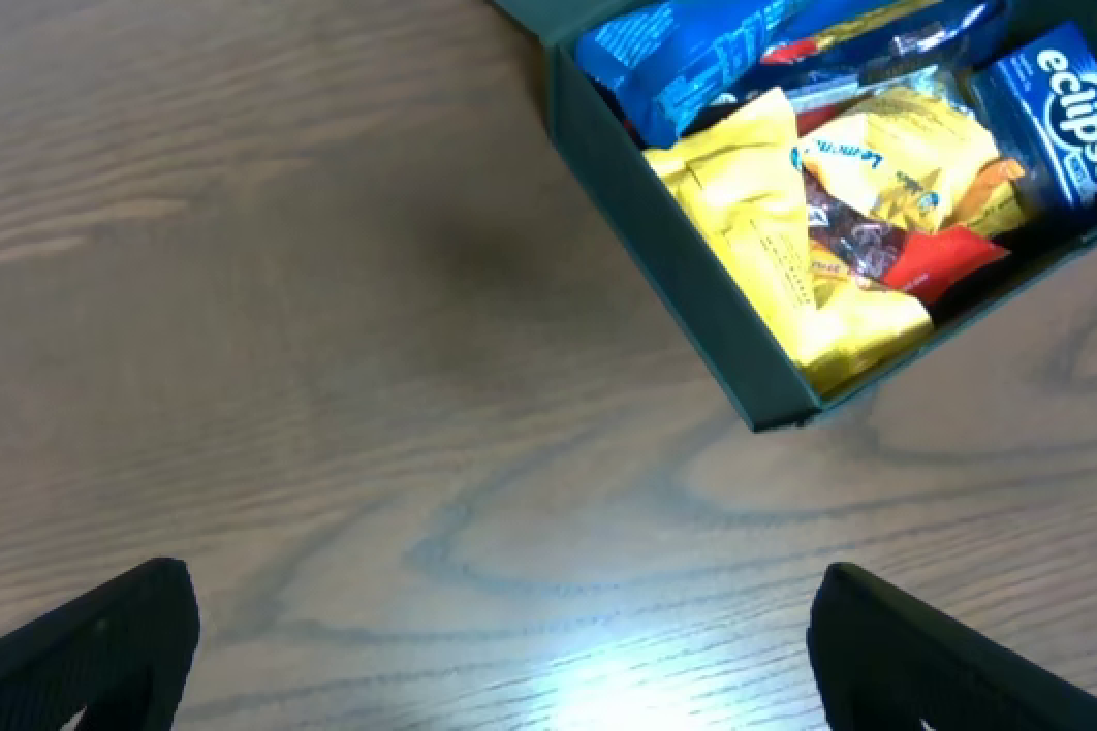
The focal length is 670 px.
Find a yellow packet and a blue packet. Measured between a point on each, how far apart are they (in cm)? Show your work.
Yellow packet: at (897, 155), depth ~ 26.6 cm
Blue packet: at (1044, 100), depth ~ 26.9 cm
Offset across the image ~ 6.6 cm
Depth offset = 26.9 - 26.6 = 0.3 cm
Straight-line distance = sqrt(offset across the image**2 + depth offset**2) = sqrt(6.6**2 + 0.3**2) = 6.6 cm
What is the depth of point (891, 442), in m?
0.31
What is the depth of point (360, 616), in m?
0.32
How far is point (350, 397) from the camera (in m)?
0.34
